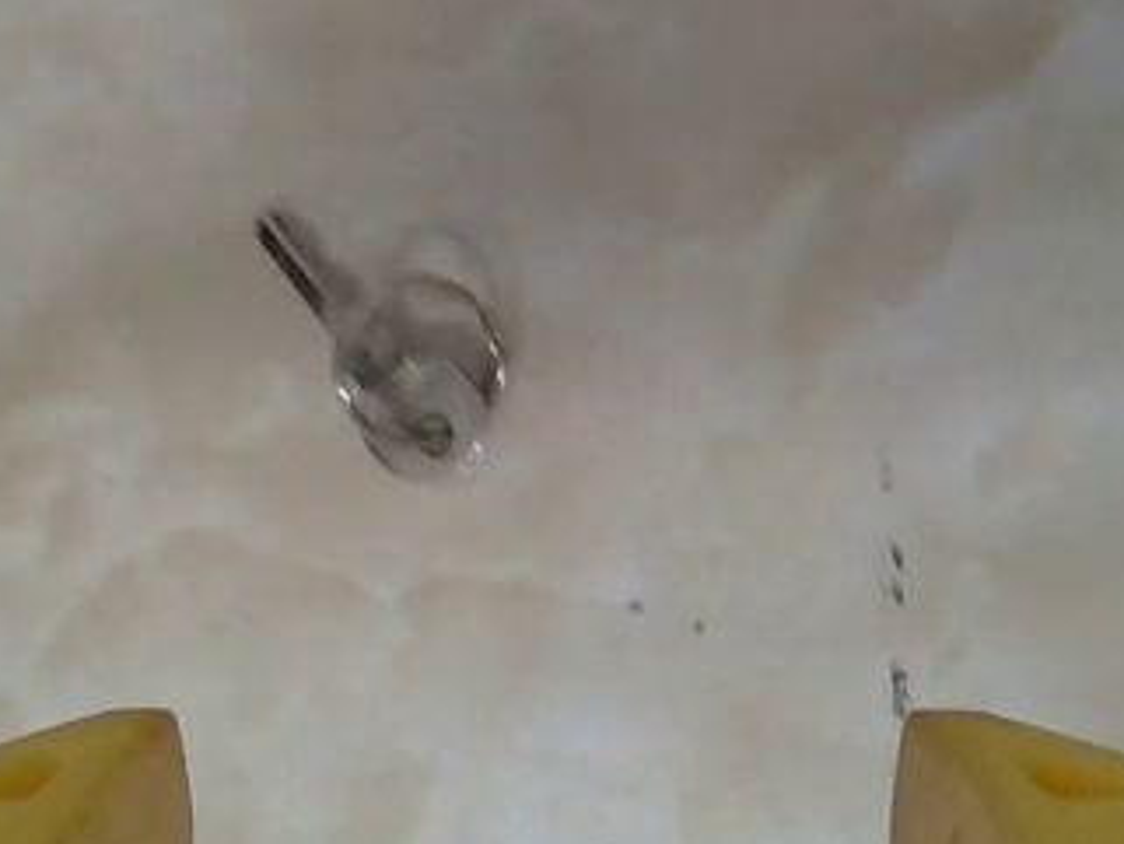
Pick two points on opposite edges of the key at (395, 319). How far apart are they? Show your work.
Real size ≈ 1.9 cm
Edge pixels: (334, 351), (468, 283)
Size in pixels = √((468 - 334)² + (351 - 283)²) = 150 px
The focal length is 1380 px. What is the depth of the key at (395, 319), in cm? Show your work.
Depth = focal length · real size / size in pixels = 1380 · 1.9 / 150 = 17.5 cm
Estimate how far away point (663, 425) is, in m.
0.169
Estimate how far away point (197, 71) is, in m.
0.175
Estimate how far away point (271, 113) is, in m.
0.174
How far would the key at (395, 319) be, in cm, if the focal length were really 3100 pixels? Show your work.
Depth = focal length · real size / size in pixels = 3100 · 1.9 / 150 = 39.3 cm
